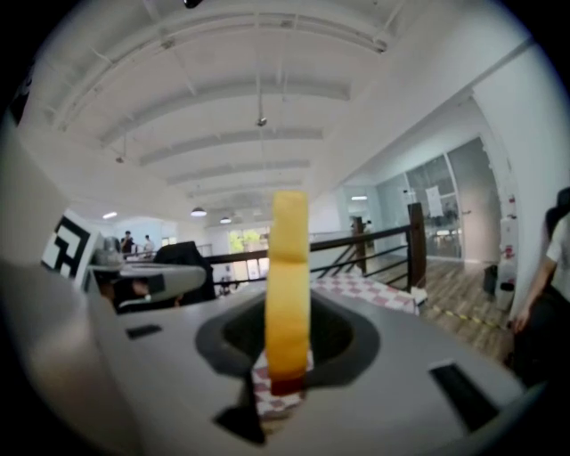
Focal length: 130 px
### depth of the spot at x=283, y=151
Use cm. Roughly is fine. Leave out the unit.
426

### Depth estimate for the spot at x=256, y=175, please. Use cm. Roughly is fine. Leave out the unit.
550

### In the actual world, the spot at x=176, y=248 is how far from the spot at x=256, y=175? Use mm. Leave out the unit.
5268

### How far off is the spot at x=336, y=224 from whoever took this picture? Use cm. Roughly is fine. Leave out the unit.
419

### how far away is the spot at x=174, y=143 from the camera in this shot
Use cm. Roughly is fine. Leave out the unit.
276

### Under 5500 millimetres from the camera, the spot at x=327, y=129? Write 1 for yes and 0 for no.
1

